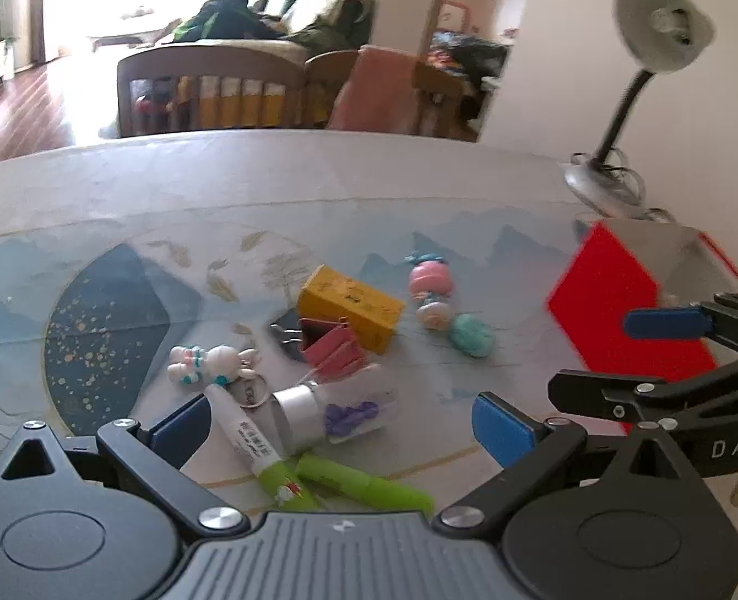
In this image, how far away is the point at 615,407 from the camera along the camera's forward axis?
0.128 metres

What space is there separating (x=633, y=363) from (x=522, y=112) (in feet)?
3.181

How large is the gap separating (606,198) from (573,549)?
0.680 metres

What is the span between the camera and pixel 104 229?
31.6 centimetres

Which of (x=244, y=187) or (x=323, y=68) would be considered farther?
(x=323, y=68)

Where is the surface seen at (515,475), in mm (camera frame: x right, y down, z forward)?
(30, 35, 74)

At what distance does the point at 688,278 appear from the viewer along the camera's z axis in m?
0.432

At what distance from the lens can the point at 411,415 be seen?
263 mm

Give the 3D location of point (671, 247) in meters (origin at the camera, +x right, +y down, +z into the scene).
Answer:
(0.369, -0.063, 0.401)

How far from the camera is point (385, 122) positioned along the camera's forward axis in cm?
98.7

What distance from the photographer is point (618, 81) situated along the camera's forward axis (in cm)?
72.7

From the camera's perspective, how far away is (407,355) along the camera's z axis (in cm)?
30.0

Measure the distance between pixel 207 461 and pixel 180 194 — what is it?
0.276 meters

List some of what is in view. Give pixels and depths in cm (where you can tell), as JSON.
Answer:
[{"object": "silver cap", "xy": [299, 414], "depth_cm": 20.9}, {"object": "worktop", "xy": [401, 179], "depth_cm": 48.7}, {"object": "desk lamp", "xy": [661, 23]}, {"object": "white-capped green marker", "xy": [263, 454], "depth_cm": 20.5}]

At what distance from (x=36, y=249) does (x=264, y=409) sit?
26.0cm

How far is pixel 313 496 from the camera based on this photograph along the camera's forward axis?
0.210m

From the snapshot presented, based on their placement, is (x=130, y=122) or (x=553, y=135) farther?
(x=553, y=135)

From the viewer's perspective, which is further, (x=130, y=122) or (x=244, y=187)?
(x=130, y=122)
